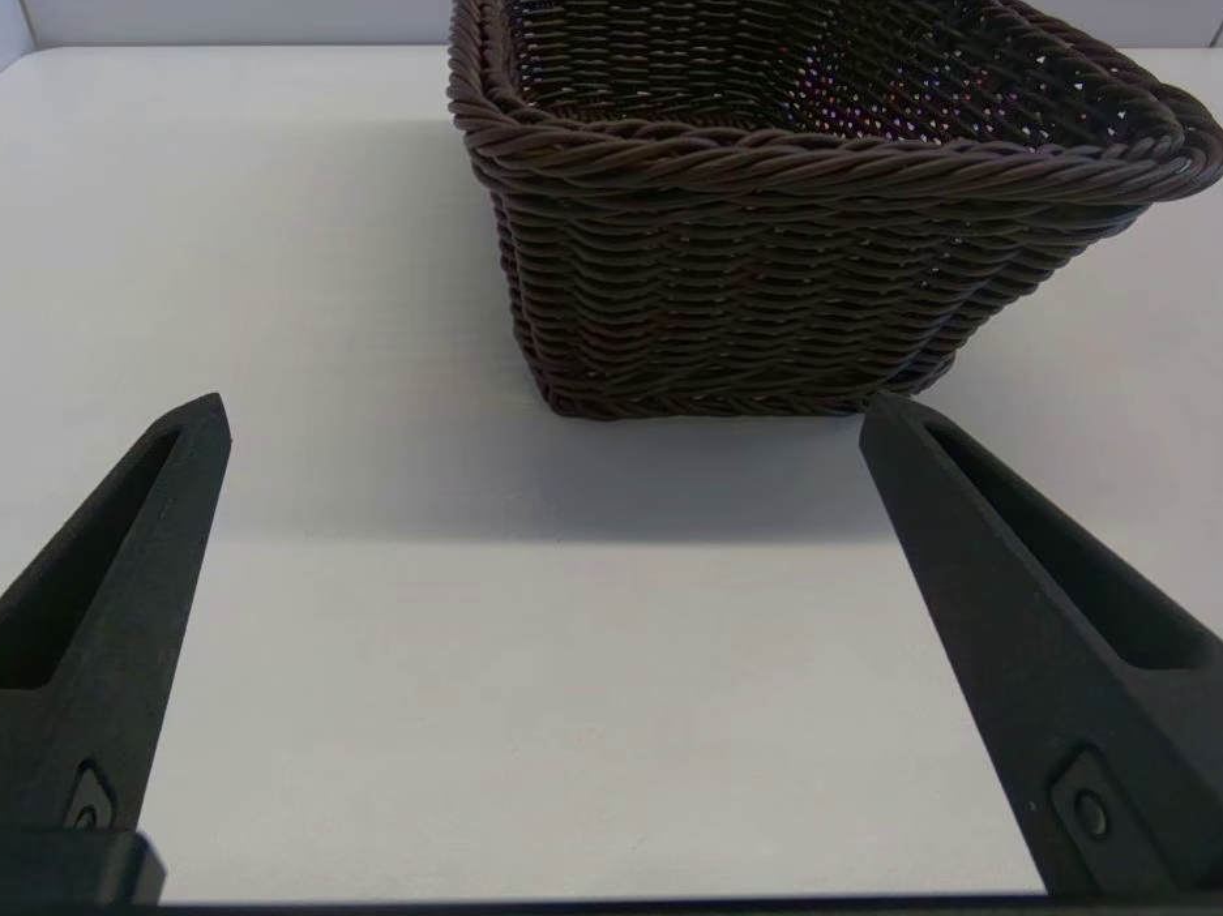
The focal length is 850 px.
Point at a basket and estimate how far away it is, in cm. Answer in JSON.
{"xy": [795, 289], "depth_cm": 23.3}
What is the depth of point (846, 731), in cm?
19.8
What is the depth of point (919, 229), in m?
0.21
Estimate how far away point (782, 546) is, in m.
0.24
